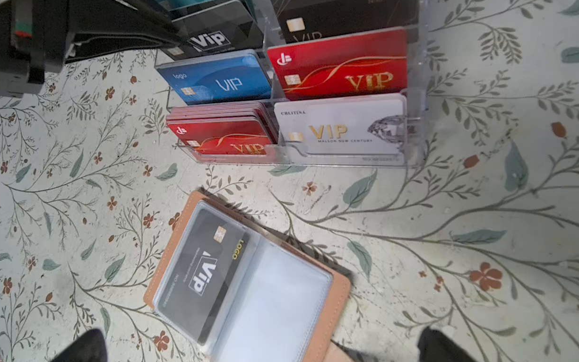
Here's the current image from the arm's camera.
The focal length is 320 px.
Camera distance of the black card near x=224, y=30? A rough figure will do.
22 cm
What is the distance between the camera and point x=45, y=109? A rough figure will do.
42 cm
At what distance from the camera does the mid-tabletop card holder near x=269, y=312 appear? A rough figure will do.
24 cm
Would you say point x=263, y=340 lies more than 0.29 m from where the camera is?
No
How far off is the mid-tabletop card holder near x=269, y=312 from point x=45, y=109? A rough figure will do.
42 cm
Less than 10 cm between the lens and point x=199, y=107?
No
